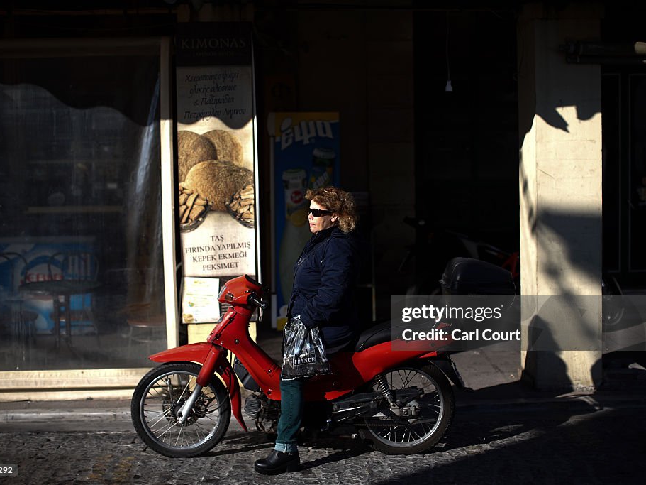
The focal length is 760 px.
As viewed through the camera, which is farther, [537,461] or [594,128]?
[594,128]

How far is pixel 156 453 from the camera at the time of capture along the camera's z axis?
5438 millimetres

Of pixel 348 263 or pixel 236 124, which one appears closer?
pixel 348 263

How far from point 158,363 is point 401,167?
4428mm

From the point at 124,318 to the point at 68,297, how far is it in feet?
1.79

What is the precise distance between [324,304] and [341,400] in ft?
2.58

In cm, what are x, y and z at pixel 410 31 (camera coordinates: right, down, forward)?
(114, -273, 986)

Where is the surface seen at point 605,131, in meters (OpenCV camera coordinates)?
(3.58, -1.41, 9.66)

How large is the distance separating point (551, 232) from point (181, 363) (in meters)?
3.39

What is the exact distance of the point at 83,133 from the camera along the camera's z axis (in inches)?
266

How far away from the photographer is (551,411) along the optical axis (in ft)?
20.8

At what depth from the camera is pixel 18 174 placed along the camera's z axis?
267 inches

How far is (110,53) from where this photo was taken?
6.72 m

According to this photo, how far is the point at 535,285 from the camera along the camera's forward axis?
21.9 ft

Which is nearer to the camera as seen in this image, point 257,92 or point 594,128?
point 594,128

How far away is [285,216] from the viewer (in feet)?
26.6

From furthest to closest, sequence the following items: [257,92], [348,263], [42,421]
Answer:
[257,92] → [42,421] → [348,263]

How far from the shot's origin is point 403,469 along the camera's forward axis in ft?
16.6

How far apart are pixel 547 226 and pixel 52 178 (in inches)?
173

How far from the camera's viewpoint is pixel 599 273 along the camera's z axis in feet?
21.9

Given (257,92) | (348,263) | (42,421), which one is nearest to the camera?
(348,263)

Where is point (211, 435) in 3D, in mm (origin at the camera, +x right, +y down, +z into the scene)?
(-775, 1342, 5290)

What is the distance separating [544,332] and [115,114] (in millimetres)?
4262
